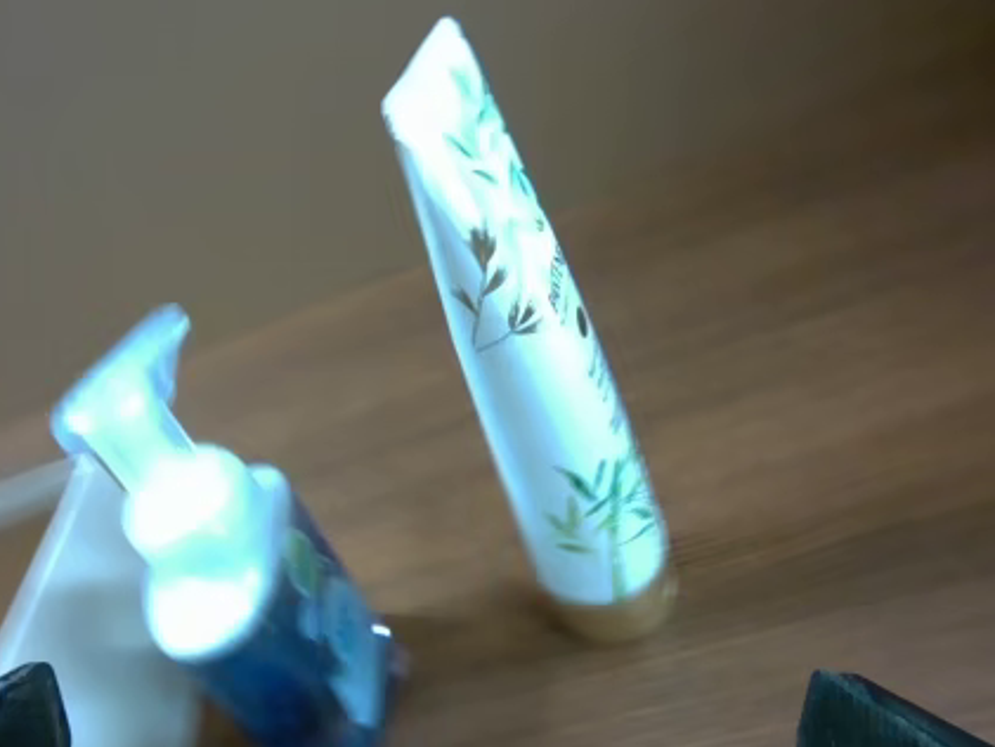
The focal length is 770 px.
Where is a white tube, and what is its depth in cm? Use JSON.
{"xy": [537, 369], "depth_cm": 20.8}
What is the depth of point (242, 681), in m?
0.236
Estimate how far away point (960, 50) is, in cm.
57.1
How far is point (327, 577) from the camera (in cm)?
27.1
